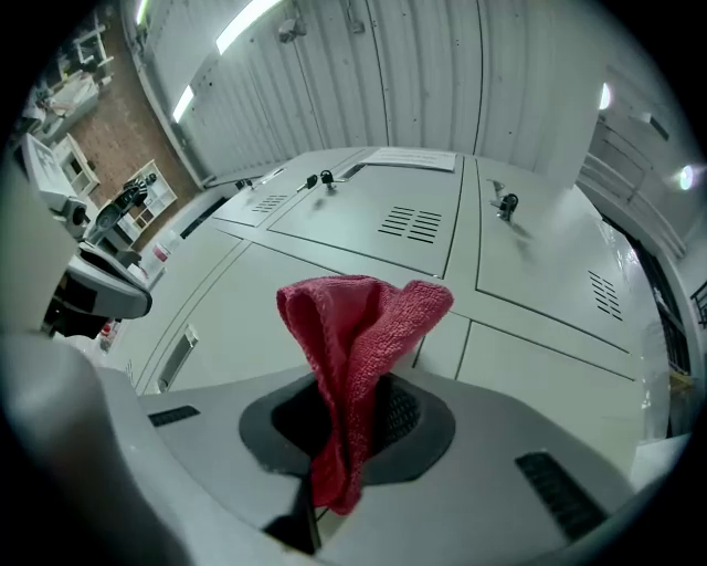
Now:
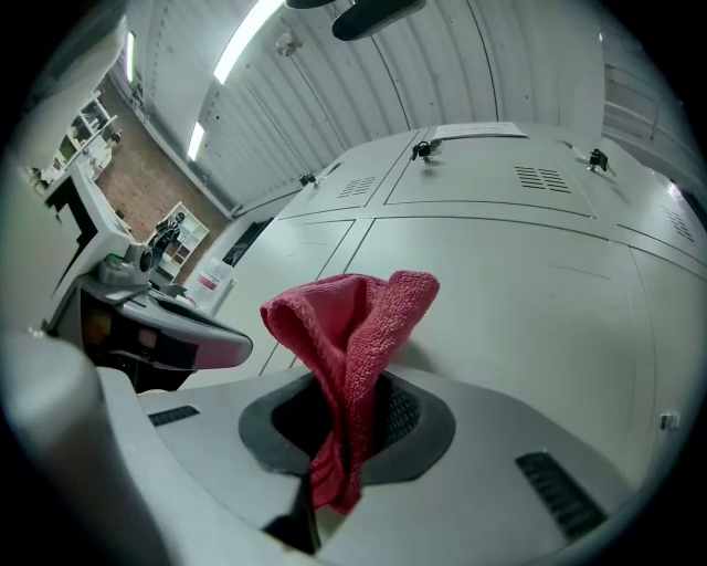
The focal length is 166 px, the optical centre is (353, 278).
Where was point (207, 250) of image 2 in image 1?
[171, 218]
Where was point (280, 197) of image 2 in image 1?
[252, 177]
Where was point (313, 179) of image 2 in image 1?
[251, 183]
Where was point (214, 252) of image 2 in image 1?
[178, 221]
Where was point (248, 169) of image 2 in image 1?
[228, 143]
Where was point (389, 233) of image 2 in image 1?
[252, 258]
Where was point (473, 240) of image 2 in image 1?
[290, 277]
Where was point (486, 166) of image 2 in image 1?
[371, 202]
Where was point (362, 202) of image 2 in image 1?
[261, 222]
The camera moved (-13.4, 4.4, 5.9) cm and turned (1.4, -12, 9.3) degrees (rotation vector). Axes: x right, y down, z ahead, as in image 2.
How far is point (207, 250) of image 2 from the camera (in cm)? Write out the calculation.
In image 1: (171, 218)
Lens distortion: too large to triangulate
Estimated depth ≈ 336.4 cm
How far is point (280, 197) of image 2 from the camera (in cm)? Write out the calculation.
In image 1: (252, 177)
Lens distortion: too large to triangulate
Estimated depth ≈ 255.9 cm
